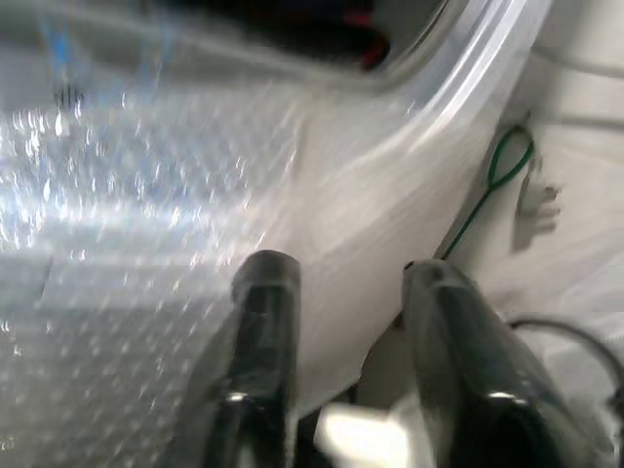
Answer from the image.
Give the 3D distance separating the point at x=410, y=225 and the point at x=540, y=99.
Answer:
About 7.6 in apart.
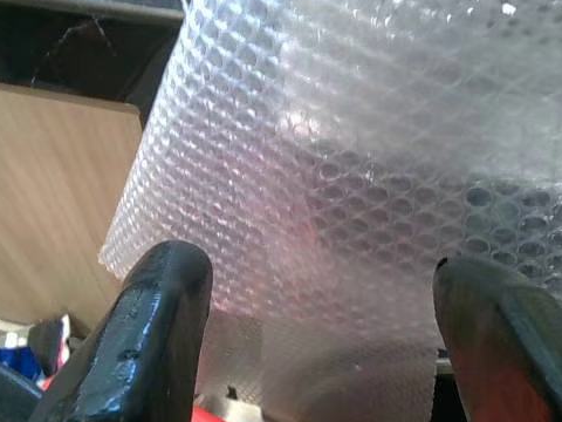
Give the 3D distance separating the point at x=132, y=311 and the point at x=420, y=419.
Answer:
About 14.5 in apart.
